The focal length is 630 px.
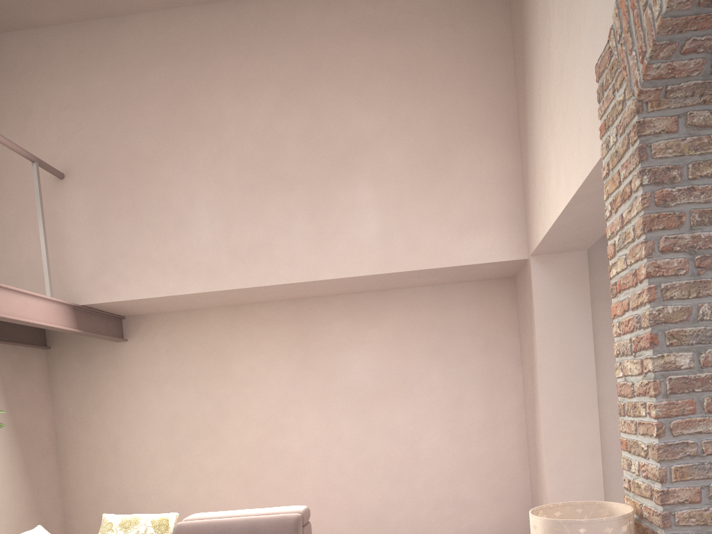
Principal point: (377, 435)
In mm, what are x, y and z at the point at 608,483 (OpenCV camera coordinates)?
(1634, 341, 4464)

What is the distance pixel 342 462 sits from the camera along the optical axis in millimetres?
5296

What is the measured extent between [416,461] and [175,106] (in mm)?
3224

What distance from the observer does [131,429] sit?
17.8ft

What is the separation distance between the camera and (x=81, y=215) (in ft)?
15.3

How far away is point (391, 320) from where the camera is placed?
5198mm

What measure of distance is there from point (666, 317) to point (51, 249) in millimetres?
4369

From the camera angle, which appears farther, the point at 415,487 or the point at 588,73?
the point at 415,487

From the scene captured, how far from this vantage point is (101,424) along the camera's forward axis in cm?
544

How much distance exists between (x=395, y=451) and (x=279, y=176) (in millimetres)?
2289

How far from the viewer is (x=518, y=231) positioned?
4416 mm

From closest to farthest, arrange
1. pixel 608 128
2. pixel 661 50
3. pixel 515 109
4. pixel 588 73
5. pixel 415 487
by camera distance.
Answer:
1. pixel 661 50
2. pixel 608 128
3. pixel 588 73
4. pixel 515 109
5. pixel 415 487

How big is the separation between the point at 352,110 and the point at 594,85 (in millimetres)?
2333

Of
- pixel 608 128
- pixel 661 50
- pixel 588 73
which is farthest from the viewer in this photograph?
pixel 588 73

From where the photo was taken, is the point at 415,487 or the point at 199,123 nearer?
the point at 199,123

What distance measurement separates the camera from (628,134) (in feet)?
7.22

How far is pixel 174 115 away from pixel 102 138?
0.57 meters

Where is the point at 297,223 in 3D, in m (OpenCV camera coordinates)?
(-0.58, -1.52, 4.53)

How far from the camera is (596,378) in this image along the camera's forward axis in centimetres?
443

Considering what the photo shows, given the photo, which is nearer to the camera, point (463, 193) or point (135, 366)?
point (463, 193)

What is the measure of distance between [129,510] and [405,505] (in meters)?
2.39

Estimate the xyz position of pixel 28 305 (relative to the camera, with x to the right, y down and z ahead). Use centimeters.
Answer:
(-227, -85, 410)

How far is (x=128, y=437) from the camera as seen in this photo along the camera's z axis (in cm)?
543
